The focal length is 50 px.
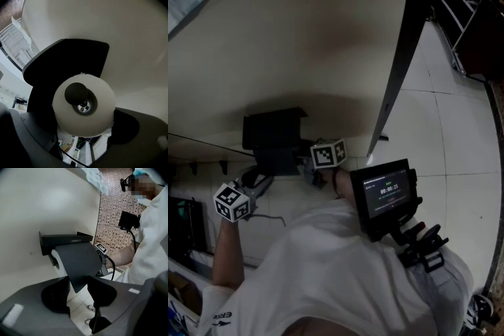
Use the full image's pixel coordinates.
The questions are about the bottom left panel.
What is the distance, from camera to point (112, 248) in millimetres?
1745

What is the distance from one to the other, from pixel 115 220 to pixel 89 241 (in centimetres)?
199.5

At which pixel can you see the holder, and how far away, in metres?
(65,238), 0.114 metres

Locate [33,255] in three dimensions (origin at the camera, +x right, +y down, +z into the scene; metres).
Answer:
(-0.185, 0.014, 0.128)

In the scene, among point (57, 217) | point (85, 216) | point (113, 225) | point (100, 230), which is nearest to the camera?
point (57, 217)

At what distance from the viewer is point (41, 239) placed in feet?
0.242

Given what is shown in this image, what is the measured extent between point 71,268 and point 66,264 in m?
0.012

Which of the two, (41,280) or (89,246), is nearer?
(89,246)

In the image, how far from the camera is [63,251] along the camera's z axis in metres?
0.103

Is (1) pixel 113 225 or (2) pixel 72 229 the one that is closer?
(2) pixel 72 229

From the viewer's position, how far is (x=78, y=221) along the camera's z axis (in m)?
0.232

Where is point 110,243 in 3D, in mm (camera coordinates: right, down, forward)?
(983, -305, 1740)

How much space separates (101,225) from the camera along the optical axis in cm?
178.0

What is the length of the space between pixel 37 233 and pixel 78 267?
0.579ft

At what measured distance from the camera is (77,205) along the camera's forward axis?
0.190 meters

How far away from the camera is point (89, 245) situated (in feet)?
0.499

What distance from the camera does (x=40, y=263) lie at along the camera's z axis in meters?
0.159

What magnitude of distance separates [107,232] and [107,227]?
196 mm
